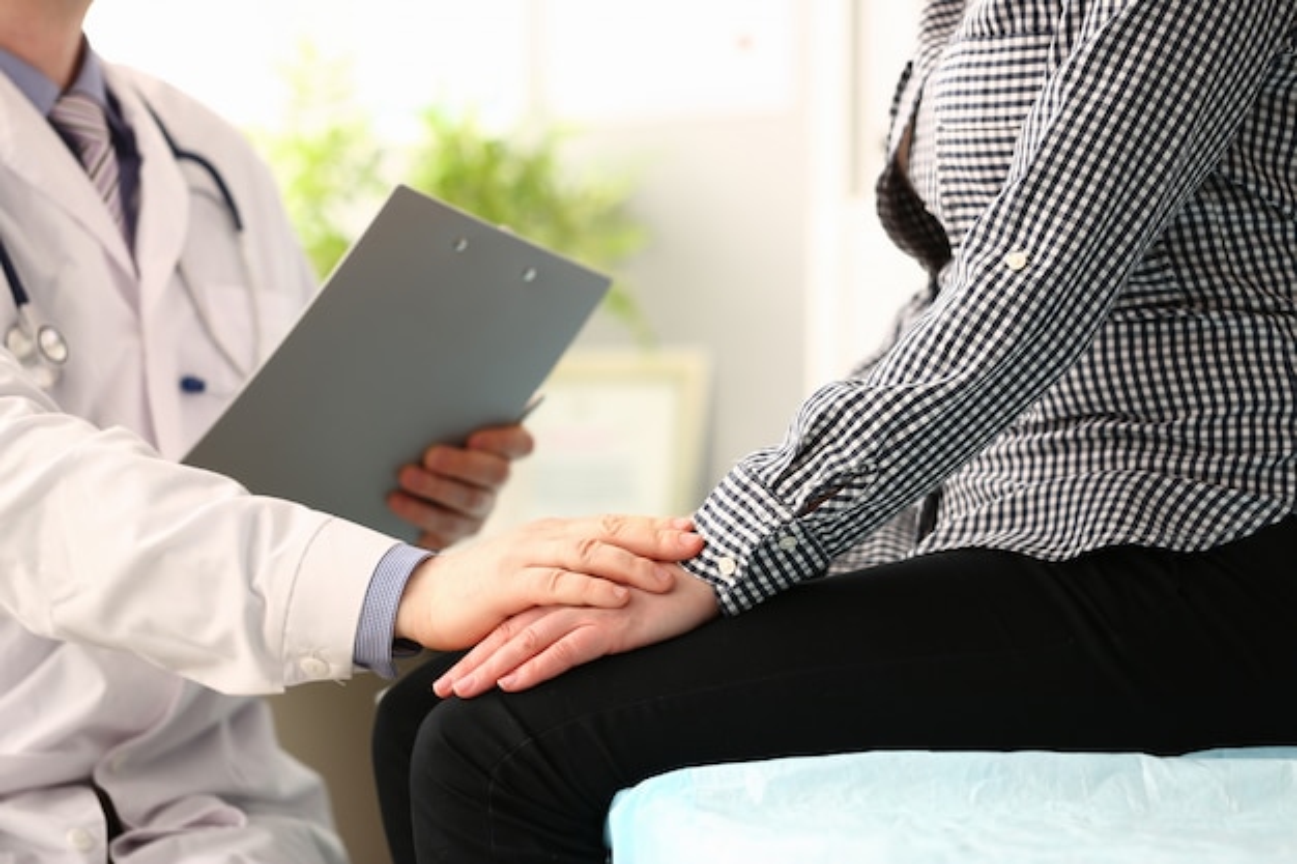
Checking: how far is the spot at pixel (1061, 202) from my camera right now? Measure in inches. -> ~52.2 in
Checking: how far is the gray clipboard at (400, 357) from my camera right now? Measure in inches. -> ~63.7 in
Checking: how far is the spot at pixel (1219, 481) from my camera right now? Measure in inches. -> ~54.6 in
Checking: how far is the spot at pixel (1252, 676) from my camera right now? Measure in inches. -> ~52.7 in
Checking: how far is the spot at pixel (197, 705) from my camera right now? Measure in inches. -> ~62.1 in
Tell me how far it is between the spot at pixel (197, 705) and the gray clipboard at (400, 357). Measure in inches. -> ~10.0 in
